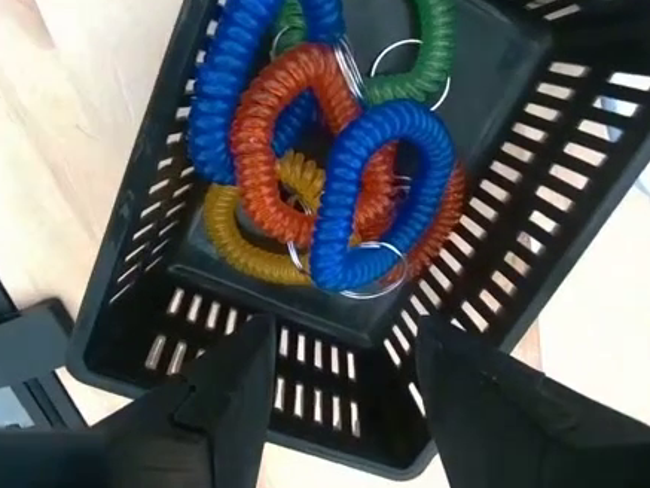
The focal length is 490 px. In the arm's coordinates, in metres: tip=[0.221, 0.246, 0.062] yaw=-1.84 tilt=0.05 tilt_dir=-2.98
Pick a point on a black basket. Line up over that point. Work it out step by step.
Black basket: pixel (589, 55)
Where the gripper would land: (348, 280)
Offset right in the image: about 0.069 m
Offset up in the image: about 0.057 m
Image right, in the arm's axes = (cos(yaw), sin(yaw)) = (cos(-1.84), sin(-1.84)) = (-0.266, -0.964)
Image up, in the arm's axes = (-sin(yaw), cos(yaw)) = (0.964, -0.266)
Move = offset right * image right + offset up * image up = 0.069 * (-0.266, -0.964) + 0.057 * (0.964, -0.266) = (0.037, -0.082) m
Target = tip + move = (0.221, 0.246) + (0.037, -0.082) = (0.258, 0.164) m
Length of the move = sqrt(0.037^2 + (-0.082)^2) = 0.090 m
Already lined up (within 0.02 m)? 0.090 >= 0.02, so no
